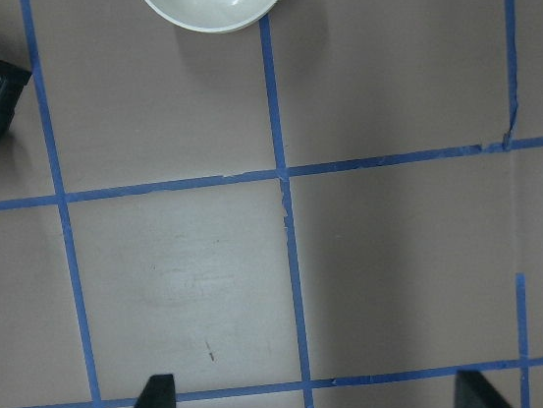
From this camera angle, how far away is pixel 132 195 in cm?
49.2

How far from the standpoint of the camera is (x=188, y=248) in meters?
0.496

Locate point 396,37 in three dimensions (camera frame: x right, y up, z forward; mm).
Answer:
(126, 167, 464)

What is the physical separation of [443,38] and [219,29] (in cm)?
22.6

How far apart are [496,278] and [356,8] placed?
319 millimetres

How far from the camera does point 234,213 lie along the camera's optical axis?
490 millimetres

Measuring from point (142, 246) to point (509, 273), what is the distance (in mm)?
397

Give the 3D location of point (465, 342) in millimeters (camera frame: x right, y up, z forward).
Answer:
(214, -153, 495)

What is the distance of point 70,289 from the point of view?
0.506 m

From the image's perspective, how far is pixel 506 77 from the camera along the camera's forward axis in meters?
0.462

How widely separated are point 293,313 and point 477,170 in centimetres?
24.7

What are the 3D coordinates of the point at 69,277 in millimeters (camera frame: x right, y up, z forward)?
(-224, -82, 505)

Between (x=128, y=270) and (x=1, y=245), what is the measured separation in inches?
5.61

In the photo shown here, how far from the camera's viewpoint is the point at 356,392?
1.661ft

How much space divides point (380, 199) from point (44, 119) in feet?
1.197

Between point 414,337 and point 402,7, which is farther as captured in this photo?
point 414,337

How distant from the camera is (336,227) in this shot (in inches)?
19.18

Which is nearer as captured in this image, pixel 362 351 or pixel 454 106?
pixel 454 106

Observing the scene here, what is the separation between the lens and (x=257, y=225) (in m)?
0.490

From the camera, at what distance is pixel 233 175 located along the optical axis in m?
0.486
